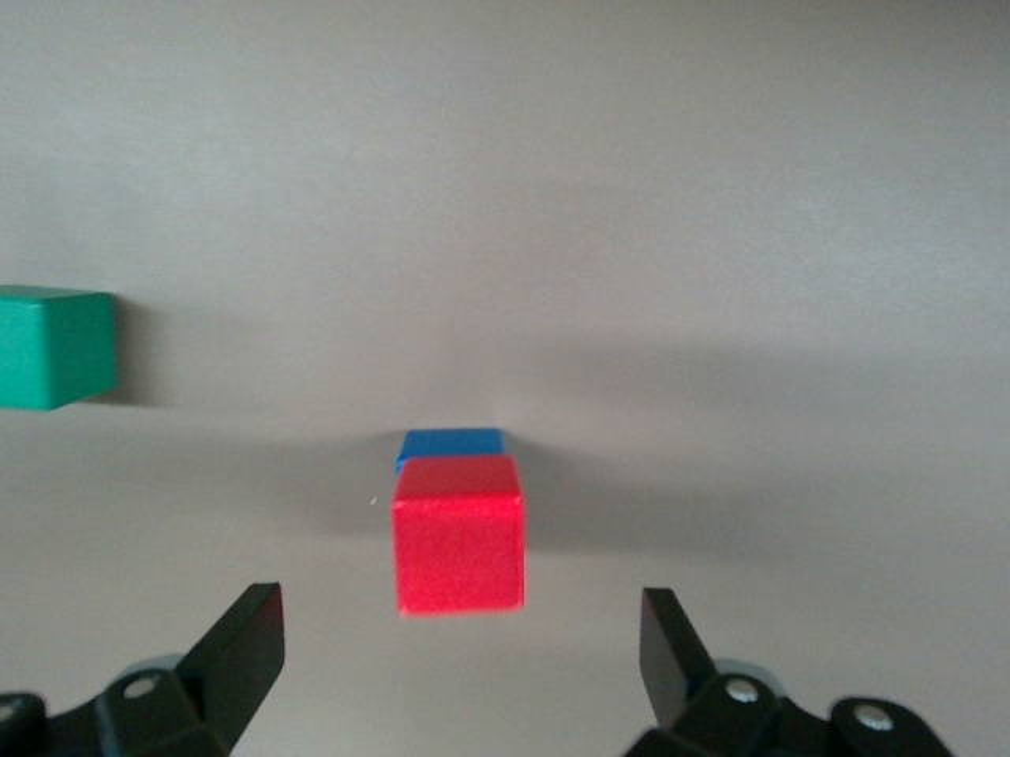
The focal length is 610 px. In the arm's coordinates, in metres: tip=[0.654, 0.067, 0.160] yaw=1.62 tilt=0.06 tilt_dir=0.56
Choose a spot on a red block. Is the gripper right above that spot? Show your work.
Red block: at (460, 535)
Spot straight below the gripper: (473, 507)
Gap right in the picture ≈ -0.006 m
Gap up in the picture ≈ -0.011 m
Picture right, in the arm's axes = (cos(yaw), sin(yaw)) = (cos(1.62), sin(1.62)) = (-0.049, 0.999)
Picture up, in the arm's axes = (-sin(yaw), cos(yaw)) = (-0.999, -0.049)
Move = gap right × picture right + gap up × picture up = -0.006 × (-0.049, 0.999) + (-0.011) × (-0.999, -0.049) = (0.011, -0.005) m
Goal = tip + move = (0.654, 0.067) + (0.011, -0.005) = (0.665, 0.062) m
Distance to move = √(0.011² + (-0.005)²) = 0.012 m
Lined up (within 0.02 m)? 0.012 < 0.02, so yes
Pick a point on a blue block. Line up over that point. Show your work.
Blue block: at (450, 443)
Spot straight below the gripper: (473, 507)
Gap right in the picture ≈ -0.013 m
Gap up in the picture ≈ 0.007 m
Picture right, in the arm's axes = (cos(yaw), sin(yaw)) = (cos(1.62), sin(1.62)) = (-0.049, 0.999)
Picture up, in the arm's axes = (-sin(yaw), cos(yaw)) = (-0.999, -0.049)
Move = gap right × picture right + gap up × picture up = -0.013 × (-0.049, 0.999) + 0.007 × (-0.999, -0.049) = (-0.006, -0.013) m
Goal = tip + move = (0.654, 0.067) + (-0.006, -0.013) = (0.648, 0.054) m
Distance to move = √((-0.006)² + (-0.013)²) = 0.014 m
Lined up to begin with (within 0.02 m)? 0.014 < 0.02, so yes
